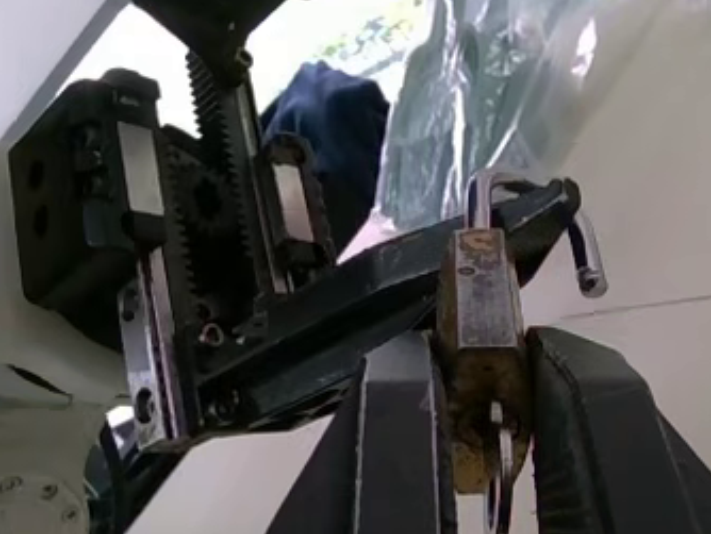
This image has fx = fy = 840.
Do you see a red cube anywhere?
no
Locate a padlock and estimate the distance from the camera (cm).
(477, 324), 9.5cm
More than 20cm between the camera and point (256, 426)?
no
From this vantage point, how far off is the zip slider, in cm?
I can't tell, because I don't see any zip slider.
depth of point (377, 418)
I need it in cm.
7.4cm
